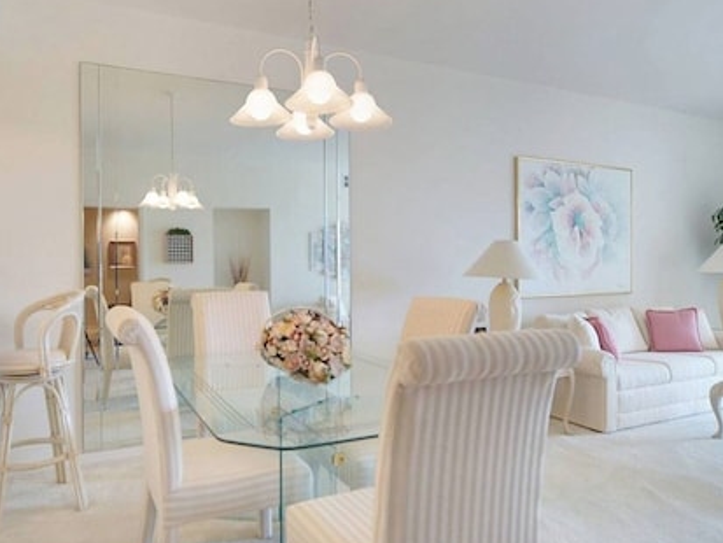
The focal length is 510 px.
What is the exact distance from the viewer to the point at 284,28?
134 inches

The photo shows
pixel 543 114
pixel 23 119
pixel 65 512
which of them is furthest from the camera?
pixel 543 114

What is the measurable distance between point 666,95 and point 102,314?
5358 millimetres

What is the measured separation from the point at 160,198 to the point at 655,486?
3290 millimetres

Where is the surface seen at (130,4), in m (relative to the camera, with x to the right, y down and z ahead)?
(-1.41, -1.62, 2.98)

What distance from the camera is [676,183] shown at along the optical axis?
227 inches

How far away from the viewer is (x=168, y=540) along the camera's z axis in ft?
5.22

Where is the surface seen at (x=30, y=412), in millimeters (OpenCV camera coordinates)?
(-1950, 829, 2859)

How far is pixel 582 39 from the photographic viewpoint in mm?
3755

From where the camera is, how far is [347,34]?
3.50 meters

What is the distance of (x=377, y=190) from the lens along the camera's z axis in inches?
155

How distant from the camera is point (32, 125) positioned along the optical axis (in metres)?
2.81

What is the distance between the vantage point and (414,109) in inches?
161

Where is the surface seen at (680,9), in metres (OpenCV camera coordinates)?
(1.99, -1.65, 3.36)

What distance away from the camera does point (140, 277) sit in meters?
3.13

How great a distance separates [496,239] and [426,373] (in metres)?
3.76

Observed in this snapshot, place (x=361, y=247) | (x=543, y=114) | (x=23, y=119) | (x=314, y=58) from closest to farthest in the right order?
(x=314, y=58) < (x=23, y=119) < (x=361, y=247) < (x=543, y=114)

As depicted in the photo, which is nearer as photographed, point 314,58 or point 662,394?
point 314,58

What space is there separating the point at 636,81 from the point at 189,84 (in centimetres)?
387

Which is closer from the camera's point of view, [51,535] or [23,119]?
[51,535]

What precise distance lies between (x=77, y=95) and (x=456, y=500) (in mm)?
3014

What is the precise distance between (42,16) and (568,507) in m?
3.90
